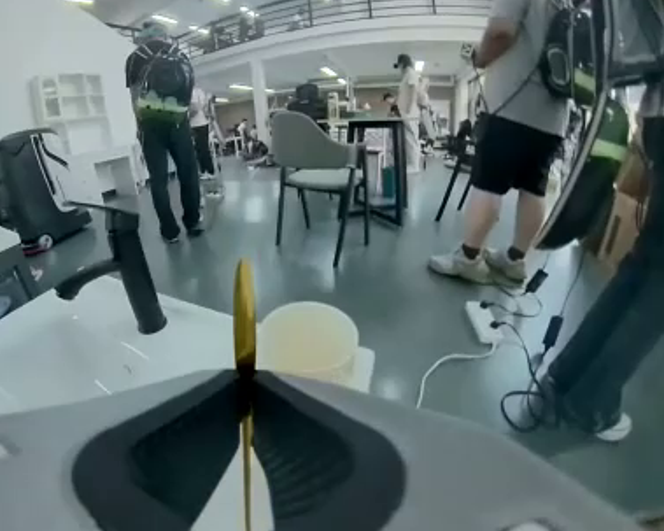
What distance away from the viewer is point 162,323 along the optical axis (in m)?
0.323

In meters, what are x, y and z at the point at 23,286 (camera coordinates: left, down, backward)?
(1.219, 0.134, -0.609)

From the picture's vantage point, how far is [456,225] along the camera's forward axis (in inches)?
81.95

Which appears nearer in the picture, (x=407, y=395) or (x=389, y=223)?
(x=407, y=395)

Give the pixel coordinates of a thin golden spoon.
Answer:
(242,307)

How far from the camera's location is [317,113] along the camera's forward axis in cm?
265.6

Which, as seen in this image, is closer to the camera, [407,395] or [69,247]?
[407,395]

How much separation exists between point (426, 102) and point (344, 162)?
10.114ft

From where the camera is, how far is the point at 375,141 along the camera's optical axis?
2907 millimetres

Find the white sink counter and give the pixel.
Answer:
(63, 349)

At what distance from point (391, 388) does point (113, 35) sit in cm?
537.9

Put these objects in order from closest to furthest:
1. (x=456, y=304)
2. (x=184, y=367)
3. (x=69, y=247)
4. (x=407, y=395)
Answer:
1. (x=184, y=367)
2. (x=407, y=395)
3. (x=456, y=304)
4. (x=69, y=247)

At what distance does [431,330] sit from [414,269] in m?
0.483

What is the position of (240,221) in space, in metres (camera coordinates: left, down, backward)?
(0.742, -0.360, -2.067)

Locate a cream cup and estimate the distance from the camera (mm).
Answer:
(316, 342), 235 mm

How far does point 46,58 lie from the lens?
1374 mm

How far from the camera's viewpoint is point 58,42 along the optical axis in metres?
1.445

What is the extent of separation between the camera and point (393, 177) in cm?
258.9

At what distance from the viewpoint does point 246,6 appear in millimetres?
4095

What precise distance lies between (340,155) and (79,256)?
190.6cm
